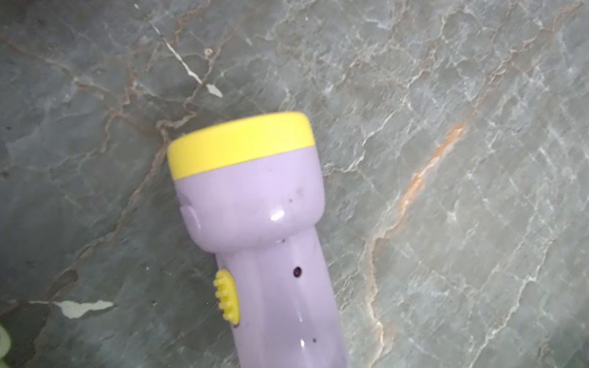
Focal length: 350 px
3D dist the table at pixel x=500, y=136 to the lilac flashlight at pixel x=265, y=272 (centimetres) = 14.3
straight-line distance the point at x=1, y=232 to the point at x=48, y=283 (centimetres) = 2.1
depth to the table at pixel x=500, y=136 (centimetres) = 17.6
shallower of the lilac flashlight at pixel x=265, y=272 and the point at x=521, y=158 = lilac flashlight at pixel x=265, y=272
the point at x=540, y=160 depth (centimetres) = 18.3
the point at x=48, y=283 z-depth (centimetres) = 12.0
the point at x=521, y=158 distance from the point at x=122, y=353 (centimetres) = 20.1
